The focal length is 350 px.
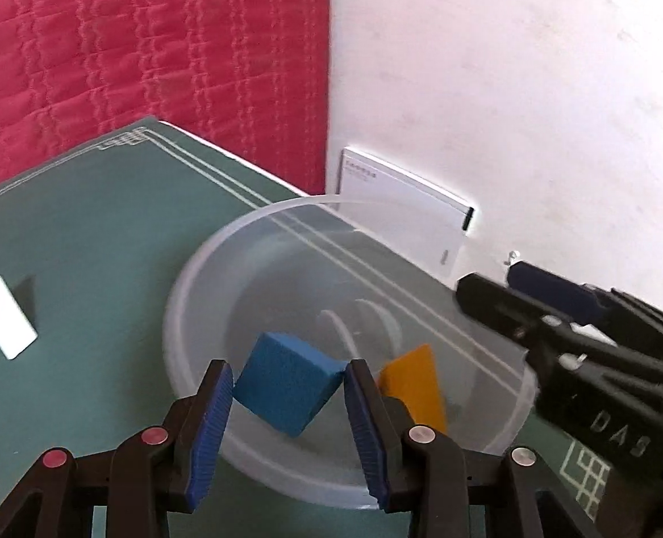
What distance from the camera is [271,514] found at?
0.459 feet

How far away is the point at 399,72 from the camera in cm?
73.4

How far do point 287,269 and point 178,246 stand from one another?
0.098m

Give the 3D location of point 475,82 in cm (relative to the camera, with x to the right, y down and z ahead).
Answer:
(31.5, -39.3, 62.7)

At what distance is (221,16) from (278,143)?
1.165 ft

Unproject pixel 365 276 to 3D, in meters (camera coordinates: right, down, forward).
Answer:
(0.026, 0.006, 0.268)

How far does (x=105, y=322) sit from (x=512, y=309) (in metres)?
0.246

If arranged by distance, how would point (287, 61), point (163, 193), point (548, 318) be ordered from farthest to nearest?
point (287, 61), point (163, 193), point (548, 318)

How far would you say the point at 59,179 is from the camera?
1.169 ft

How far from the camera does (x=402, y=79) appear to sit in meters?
0.738

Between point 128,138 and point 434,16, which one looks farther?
point 434,16

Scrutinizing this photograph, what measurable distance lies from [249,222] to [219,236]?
2.6 cm

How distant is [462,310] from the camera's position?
14.2cm

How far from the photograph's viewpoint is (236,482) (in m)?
0.150

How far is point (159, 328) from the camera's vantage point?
213 millimetres

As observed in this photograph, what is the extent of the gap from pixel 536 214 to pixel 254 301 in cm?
68.6

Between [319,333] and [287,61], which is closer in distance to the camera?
[319,333]

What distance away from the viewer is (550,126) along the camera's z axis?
56.2cm

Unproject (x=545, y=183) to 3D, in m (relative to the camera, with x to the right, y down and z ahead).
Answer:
(0.455, -0.180, 0.630)

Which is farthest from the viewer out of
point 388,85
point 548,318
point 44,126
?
point 388,85

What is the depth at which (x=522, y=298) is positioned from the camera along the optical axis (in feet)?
0.397

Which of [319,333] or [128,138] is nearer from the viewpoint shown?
[319,333]

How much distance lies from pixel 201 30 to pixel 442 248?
60.0 cm
